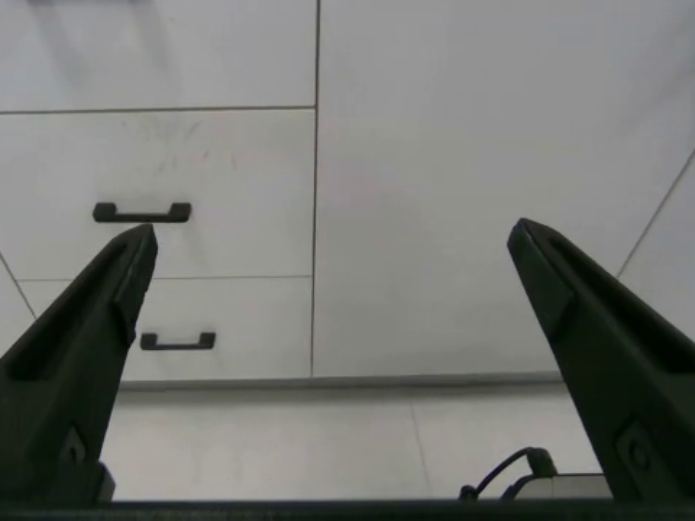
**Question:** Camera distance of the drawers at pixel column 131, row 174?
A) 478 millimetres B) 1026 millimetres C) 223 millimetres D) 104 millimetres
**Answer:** A

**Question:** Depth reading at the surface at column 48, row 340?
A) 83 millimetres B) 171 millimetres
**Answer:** A

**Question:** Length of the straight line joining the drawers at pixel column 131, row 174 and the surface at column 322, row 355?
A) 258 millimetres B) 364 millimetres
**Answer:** B

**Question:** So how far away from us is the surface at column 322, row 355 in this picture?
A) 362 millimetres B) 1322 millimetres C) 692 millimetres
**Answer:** C

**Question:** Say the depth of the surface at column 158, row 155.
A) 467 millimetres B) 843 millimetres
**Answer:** A

